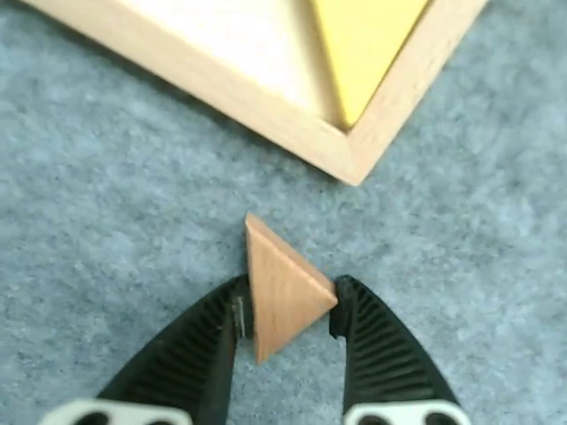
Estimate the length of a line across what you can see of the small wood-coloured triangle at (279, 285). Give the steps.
Real size ≈ 2.3 cm
Endpoints: (250, 288), (329, 281)
Size in the image = √((329 - 250)² + (288 - 281)²) = 79 px
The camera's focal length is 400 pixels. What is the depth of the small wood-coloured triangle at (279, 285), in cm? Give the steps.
Distance from the camera = focal length · real size / size in the image = 400 · 2.3 / 79 = 11.6 cm
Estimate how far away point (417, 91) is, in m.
0.090
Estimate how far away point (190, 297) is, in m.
0.121
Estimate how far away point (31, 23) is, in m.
0.092
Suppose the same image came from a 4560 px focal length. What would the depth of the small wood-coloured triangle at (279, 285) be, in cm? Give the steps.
Distance from the camera = focal length · real size / size in the image = 4560 · 2.3 / 79 = 132.8 cm
